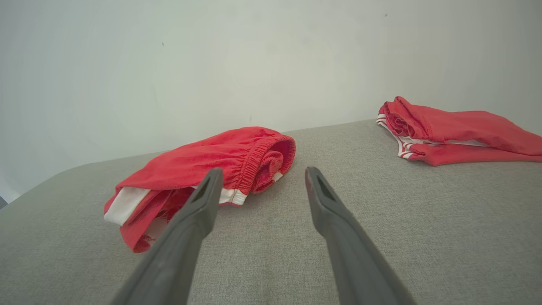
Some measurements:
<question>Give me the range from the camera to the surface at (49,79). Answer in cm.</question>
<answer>Its depth is about 62.5 cm.</answer>
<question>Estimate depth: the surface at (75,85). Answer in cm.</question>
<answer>62.5 cm or so.</answer>
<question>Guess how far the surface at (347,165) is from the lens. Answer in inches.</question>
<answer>The depth is 11.7 in.</answer>
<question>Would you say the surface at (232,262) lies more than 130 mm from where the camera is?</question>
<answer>Yes.</answer>
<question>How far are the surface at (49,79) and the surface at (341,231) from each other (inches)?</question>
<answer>I get 38.0 in.</answer>
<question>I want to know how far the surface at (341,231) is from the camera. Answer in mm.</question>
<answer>The camera is 74 mm from the surface at (341,231).</answer>
